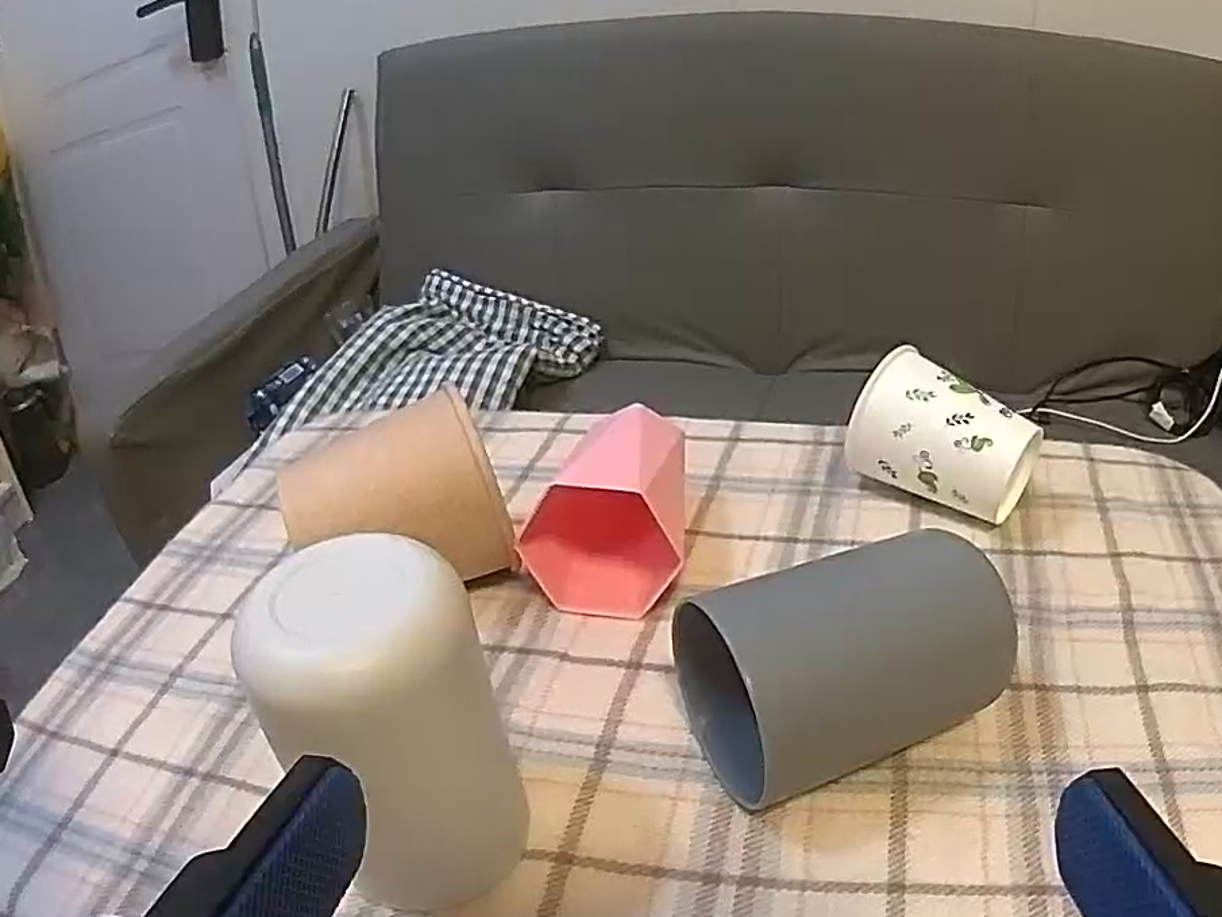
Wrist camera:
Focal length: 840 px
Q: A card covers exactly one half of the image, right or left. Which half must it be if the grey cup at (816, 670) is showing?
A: left
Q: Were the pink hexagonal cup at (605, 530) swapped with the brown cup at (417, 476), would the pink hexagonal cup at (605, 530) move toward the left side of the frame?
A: yes
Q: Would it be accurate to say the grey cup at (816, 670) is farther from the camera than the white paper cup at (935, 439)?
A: no
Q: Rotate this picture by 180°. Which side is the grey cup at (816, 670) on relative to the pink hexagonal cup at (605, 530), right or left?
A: left
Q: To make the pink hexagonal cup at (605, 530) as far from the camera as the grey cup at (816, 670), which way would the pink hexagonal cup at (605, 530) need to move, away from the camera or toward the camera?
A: toward the camera
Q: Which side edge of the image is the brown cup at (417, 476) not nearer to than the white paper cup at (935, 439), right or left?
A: right
